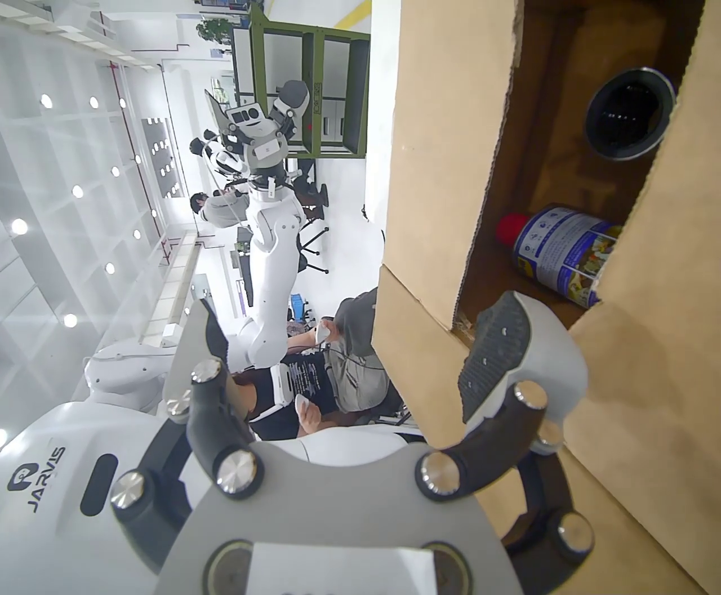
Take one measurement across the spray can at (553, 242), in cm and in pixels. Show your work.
True size ≈ 6.3 cm
Edge pixels: (540, 283), (566, 207)
Apparent size = √((566 − 540)² + (283 − 207)²) = 80 px
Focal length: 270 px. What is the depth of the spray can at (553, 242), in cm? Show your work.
Depth = focal length × true size / apparent size = 270 × 6.3 / 80 = 21.3 cm
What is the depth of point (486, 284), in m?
0.23
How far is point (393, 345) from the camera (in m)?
0.29
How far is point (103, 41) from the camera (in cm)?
420.5
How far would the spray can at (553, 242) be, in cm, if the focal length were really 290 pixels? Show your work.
Depth = focal length × true size / apparent size = 290 × 6.3 / 80 = 22.8 cm
